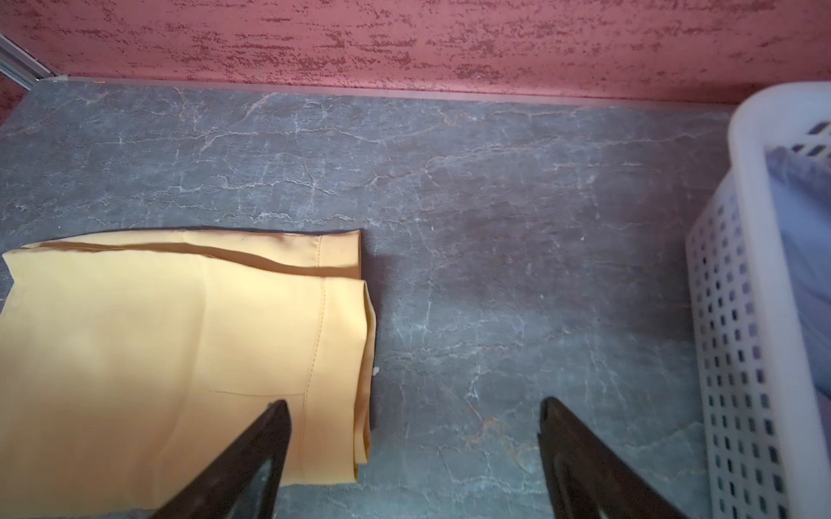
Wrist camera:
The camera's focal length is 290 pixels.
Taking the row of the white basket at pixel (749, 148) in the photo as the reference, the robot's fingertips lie below it.
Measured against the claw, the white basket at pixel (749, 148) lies right.
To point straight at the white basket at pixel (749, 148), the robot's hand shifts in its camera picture up.
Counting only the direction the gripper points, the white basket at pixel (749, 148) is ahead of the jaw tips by 9.6cm.
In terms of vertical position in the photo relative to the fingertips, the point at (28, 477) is further down.
